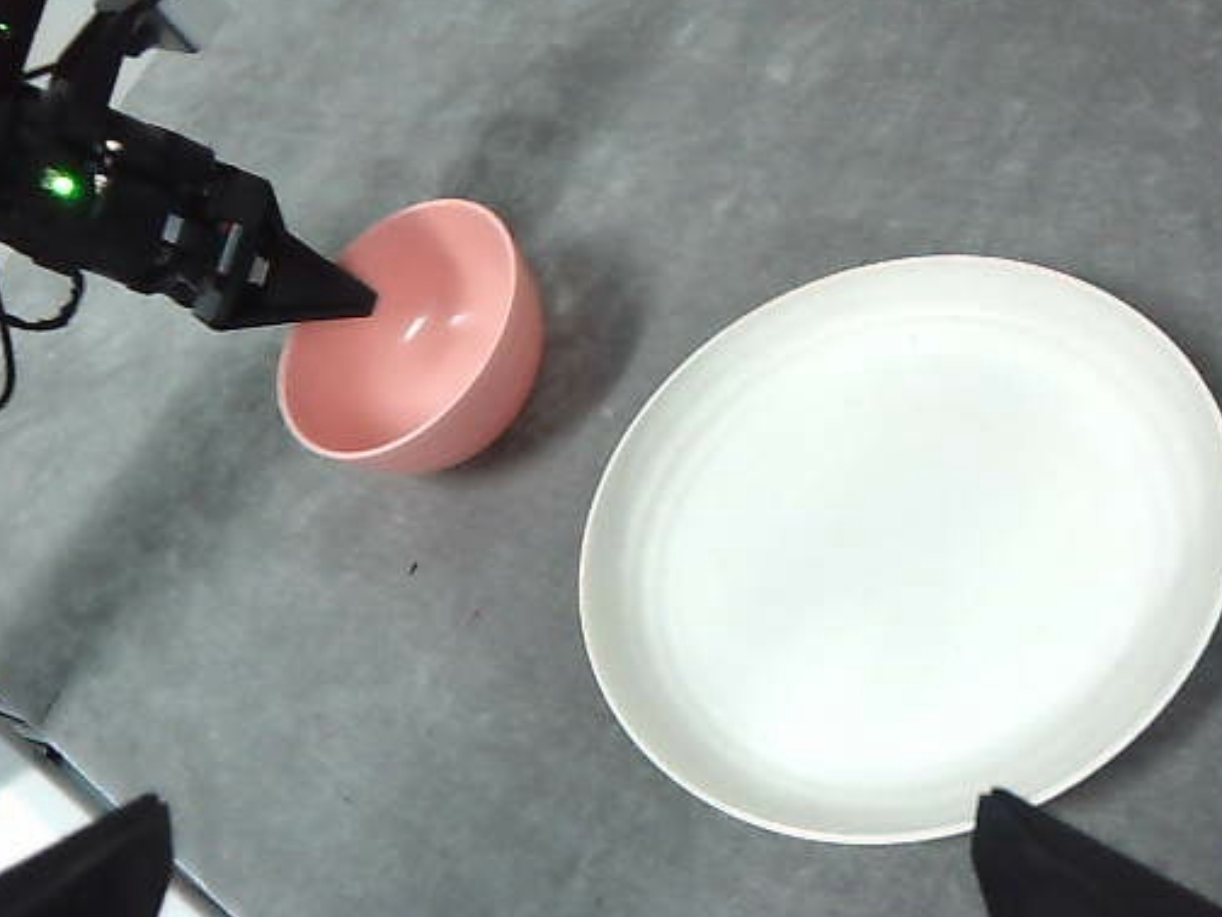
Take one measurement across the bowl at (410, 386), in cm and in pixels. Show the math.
True span ≈ 11.6 cm
Opposite edges: (347, 458), (502, 221)
Span in pixels = √((502 - 347)² + (458 - 221)²) = 283 px
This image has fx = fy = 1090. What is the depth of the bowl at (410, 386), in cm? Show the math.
Depth = focal length × true span / span in pixels = 1090 × 11.6 / 283 = 44.7 cm
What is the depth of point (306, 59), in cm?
67.8
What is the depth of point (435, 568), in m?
0.453
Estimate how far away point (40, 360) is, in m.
0.682
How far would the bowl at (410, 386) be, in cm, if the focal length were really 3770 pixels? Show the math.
Depth = focal length × true span / span in pixels = 3770 × 11.6 / 283 = 154.5 cm
